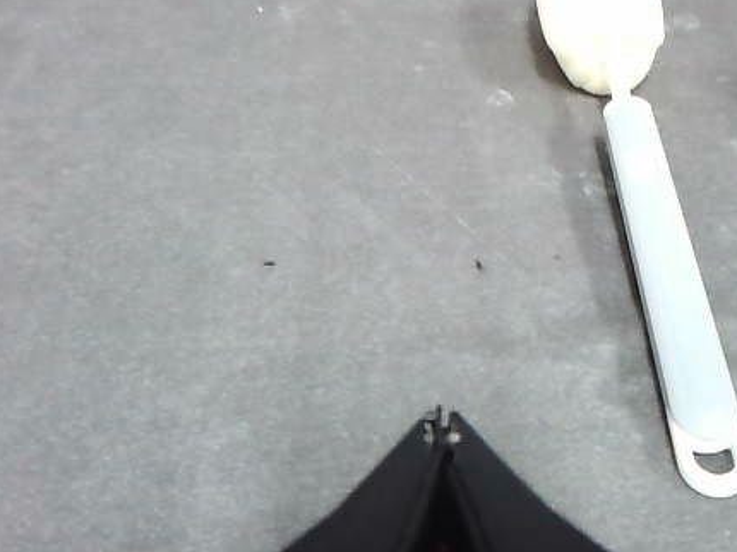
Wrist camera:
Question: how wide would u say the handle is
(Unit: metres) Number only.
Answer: 0.019

